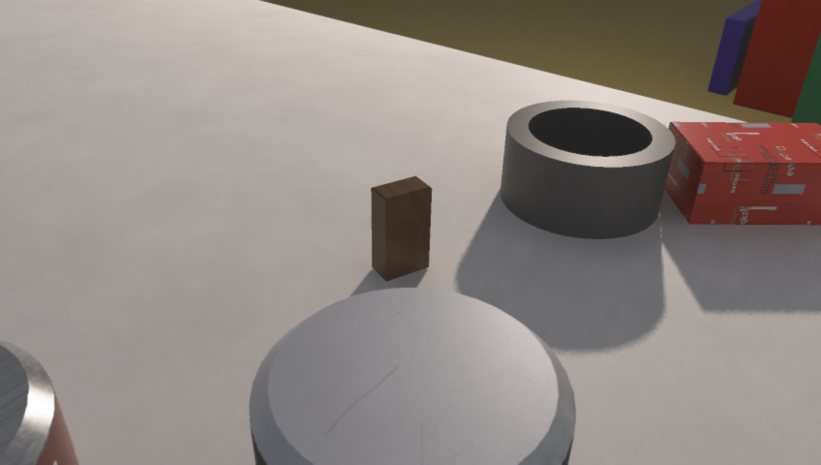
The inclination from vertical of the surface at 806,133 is 90 degrees.
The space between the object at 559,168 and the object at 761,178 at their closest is 10 mm.
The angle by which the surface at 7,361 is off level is 0 degrees.
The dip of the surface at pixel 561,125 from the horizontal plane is 90 degrees.
